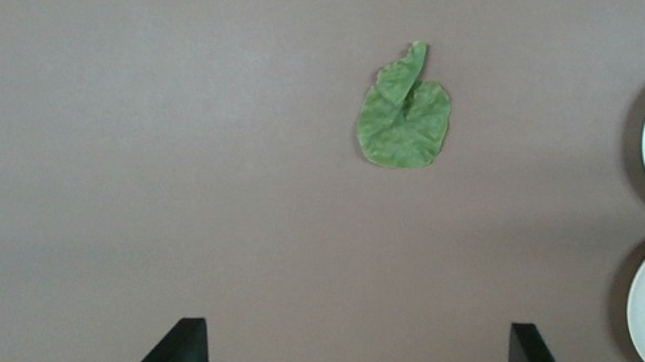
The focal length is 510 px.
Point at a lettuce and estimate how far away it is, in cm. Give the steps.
Pixel: (406, 112)
Edge pixels: (388, 167), (429, 47)
Size in the image = √((429 − 388)² + (167 − 47)²) = 127 px
Physical size ≈ 14.7 cm
Depth = focal length × physical size / size in the image = 510 × 14.7 / 127 = 59.0 cm
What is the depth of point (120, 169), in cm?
60.4
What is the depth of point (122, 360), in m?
0.623
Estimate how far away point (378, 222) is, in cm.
61.2
